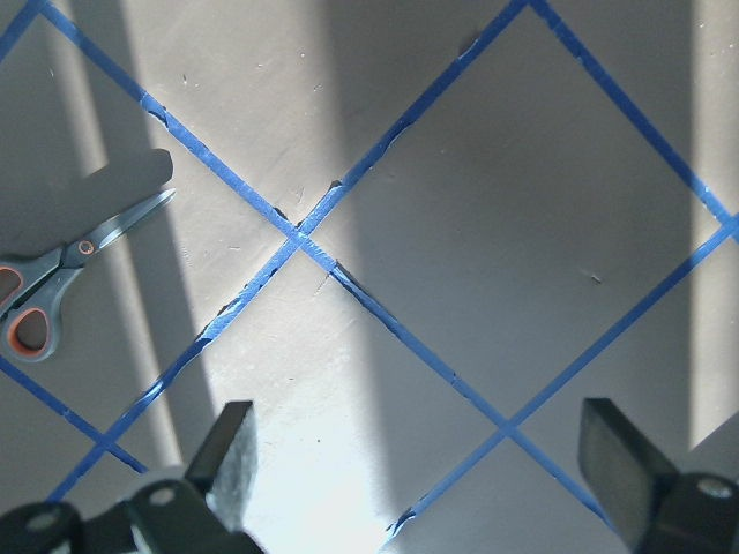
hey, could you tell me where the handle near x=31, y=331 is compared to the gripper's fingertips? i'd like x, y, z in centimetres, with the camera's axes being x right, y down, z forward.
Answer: (-27.6, 0.5, 25.1)
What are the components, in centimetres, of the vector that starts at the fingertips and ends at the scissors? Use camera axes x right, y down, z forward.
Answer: (-26.3, -3.3, 23.4)
